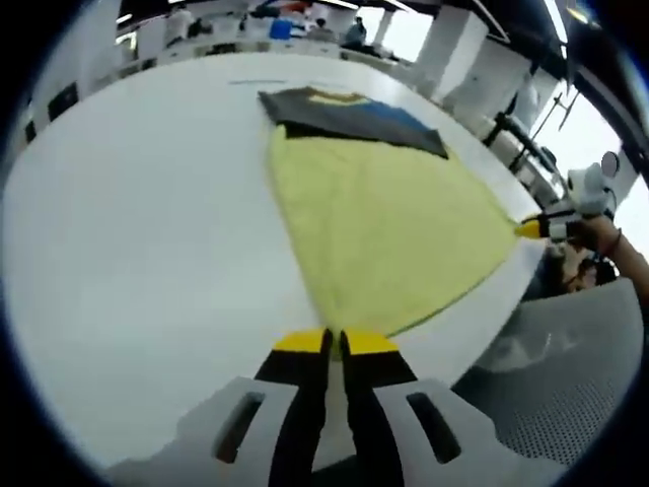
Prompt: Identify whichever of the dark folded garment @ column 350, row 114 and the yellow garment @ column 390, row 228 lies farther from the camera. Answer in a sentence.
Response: It would be the dark folded garment.

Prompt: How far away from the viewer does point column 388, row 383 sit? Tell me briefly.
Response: Somewhere near 63 mm.

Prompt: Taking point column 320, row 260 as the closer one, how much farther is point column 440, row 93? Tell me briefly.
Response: 2856 mm farther.

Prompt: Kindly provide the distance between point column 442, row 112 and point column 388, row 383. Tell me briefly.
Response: Estimated: 854 mm.

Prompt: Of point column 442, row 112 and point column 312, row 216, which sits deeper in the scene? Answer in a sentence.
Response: I'd go with point column 442, row 112.

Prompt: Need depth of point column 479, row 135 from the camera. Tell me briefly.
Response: 3310 mm or so.

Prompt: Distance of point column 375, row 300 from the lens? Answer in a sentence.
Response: The camera is 136 mm from point column 375, row 300.

